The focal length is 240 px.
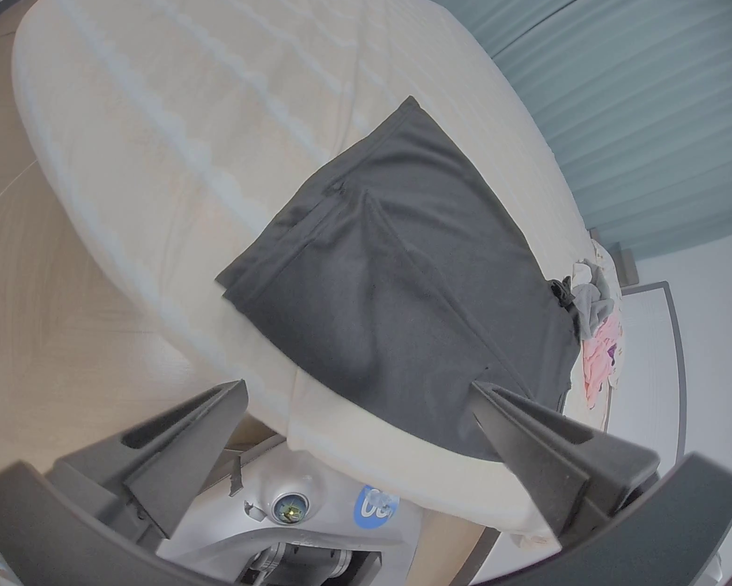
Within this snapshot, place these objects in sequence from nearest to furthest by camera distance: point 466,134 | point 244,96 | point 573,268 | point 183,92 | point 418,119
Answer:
point 183,92 < point 244,96 < point 418,119 < point 466,134 < point 573,268

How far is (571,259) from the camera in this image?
606 millimetres

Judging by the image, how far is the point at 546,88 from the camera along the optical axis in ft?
2.881

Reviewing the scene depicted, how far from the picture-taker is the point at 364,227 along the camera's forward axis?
0.547 feet

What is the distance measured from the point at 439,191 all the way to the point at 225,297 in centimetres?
22.1

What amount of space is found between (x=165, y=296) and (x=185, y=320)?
0.017 metres

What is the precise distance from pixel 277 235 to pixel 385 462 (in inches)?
7.33

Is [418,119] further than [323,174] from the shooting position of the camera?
Yes

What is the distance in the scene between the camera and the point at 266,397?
0.447 ft

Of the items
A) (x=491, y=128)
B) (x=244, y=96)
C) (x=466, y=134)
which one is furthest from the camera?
(x=491, y=128)

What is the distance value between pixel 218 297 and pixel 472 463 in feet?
0.929

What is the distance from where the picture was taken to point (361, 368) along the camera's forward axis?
15.9 centimetres

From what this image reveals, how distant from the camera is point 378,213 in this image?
0.175 meters

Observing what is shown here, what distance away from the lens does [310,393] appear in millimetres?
146

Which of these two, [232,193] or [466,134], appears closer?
[232,193]

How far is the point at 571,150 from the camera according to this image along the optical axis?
105.3 centimetres

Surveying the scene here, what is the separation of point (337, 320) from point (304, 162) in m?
0.113

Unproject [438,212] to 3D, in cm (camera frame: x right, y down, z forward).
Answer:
(7.3, -8.0, 23.0)

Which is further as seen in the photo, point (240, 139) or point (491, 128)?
point (491, 128)

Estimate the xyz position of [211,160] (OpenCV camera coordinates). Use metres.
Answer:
(-0.094, -0.078, 0.118)

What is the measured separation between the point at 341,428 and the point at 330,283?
99 millimetres

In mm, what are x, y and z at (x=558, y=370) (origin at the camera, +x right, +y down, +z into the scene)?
(372, 158, 394)

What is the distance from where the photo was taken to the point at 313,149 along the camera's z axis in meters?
0.161
